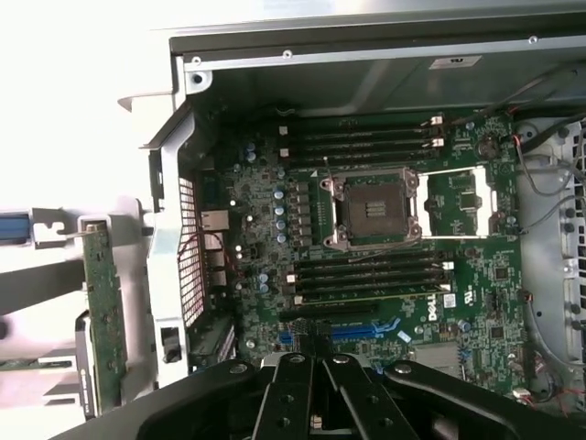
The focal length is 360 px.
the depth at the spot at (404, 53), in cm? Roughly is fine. About 20 cm.
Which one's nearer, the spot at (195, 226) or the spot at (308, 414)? The spot at (308, 414).
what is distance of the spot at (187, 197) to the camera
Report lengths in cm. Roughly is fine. About 29 cm.
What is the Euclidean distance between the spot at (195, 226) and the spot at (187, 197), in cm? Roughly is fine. About 3 cm.
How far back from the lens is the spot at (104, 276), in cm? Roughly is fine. About 31 cm.
